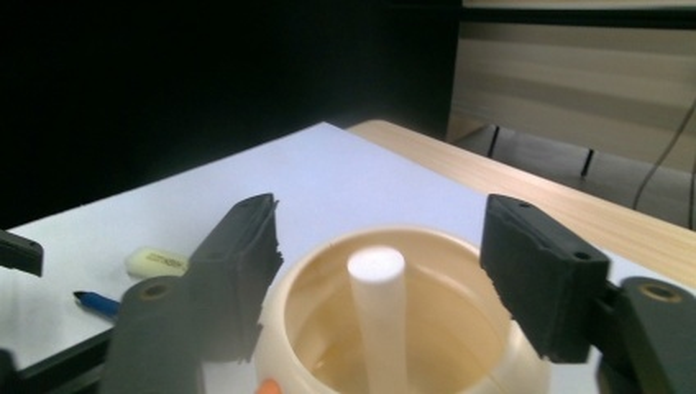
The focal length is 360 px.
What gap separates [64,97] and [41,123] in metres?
0.057

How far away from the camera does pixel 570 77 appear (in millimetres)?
1241

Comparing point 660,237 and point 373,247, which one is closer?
point 373,247

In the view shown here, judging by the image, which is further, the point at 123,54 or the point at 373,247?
the point at 123,54

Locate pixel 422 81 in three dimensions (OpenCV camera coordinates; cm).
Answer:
(24.5, -37.4, 115.8)

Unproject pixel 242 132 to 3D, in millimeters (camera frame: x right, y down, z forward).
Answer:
(-241, -147, 815)

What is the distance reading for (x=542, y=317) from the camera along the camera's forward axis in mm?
73

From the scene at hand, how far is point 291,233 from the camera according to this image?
1.058 ft

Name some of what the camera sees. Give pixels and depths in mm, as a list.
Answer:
- white stick (378, 316): 151 mm

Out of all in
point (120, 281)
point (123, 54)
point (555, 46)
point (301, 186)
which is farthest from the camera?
point (555, 46)

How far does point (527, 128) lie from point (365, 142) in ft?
3.962

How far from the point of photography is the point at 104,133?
648mm

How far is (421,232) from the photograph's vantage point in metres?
0.155

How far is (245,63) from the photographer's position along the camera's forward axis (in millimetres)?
772

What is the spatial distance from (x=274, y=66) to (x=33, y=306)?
665mm

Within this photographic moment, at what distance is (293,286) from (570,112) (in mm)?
1458

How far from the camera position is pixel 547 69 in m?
1.286

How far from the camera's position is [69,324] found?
0.849 ft
